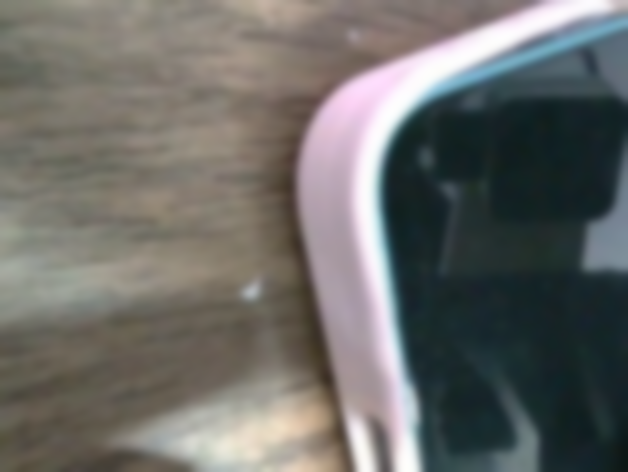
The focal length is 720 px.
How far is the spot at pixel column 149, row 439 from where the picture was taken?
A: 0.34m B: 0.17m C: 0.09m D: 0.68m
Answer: C
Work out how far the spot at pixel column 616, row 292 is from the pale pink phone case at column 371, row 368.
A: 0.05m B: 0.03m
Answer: A
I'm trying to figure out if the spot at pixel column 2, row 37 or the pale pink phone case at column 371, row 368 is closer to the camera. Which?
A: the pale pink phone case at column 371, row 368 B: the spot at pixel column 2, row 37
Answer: B
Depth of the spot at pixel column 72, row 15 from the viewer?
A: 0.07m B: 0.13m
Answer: A
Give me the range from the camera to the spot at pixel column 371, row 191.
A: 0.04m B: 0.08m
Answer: B
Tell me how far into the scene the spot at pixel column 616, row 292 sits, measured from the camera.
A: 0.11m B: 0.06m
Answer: A
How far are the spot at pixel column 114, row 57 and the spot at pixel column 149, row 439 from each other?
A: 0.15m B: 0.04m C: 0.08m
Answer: B
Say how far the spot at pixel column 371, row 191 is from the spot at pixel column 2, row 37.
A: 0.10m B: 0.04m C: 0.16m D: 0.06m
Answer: B
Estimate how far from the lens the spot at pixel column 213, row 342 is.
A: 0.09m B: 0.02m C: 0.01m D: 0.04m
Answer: A
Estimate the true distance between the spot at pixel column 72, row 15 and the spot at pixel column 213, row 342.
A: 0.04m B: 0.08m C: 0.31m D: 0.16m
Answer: A
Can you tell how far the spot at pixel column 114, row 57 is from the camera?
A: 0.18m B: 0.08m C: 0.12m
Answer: B
